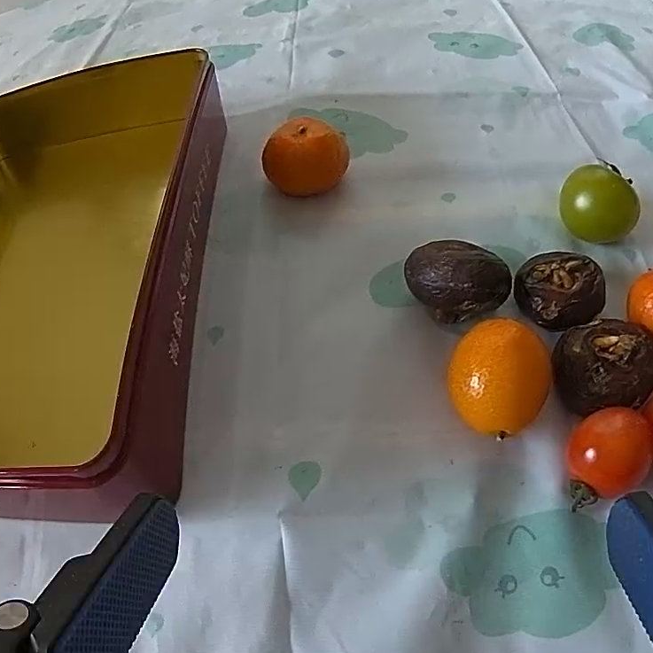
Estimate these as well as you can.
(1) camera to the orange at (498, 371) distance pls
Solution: Maybe 17.3 cm.
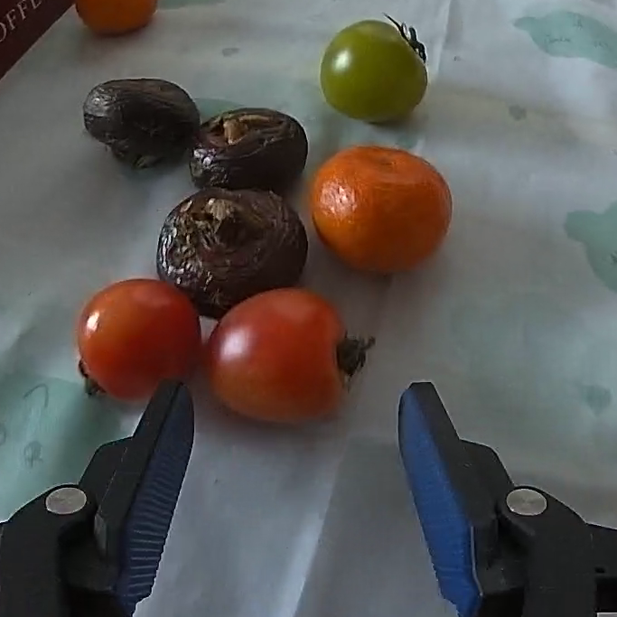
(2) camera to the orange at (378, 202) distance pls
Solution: Maybe 13.9 cm.
